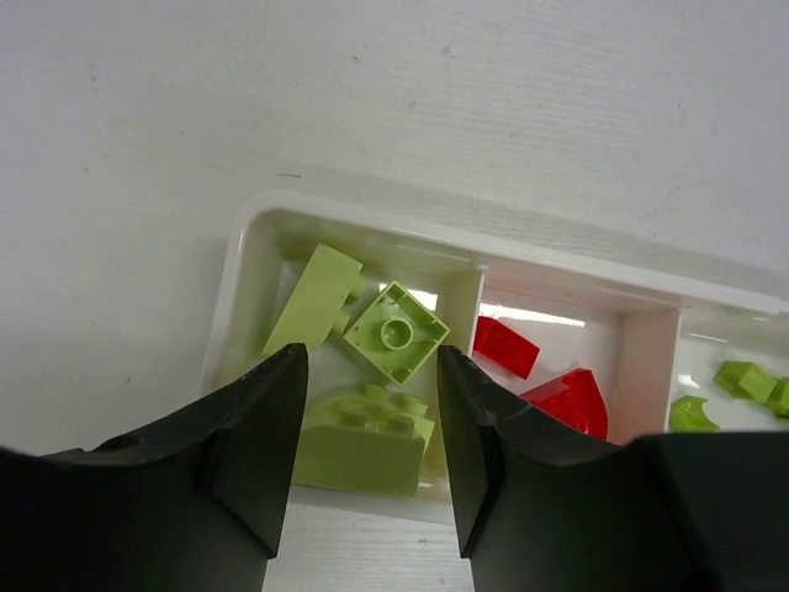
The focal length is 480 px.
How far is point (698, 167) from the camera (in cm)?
24.9
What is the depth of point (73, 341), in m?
0.205
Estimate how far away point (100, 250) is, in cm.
20.8
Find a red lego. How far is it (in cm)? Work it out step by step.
Location: (497, 342)
Endpoints: (493, 361), (513, 331)
Span in pixels = sqrt((513 - 493)^2 + (361 - 331)^2) = 36 px
True span: about 1.6 cm
Depth = focal length * true span / span in pixels = 480 * 1.6 / 36 = 21.3 cm
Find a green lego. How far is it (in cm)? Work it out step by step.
Location: (396, 333)
Endpoints: (371, 363), (422, 304)
Span in pixels = sqrt((422 - 371)^2 + (363 - 304)^2) = 78 px
True span: about 3.1 cm
Depth = focal length * true span / span in pixels = 480 * 3.1 / 78 = 19.1 cm
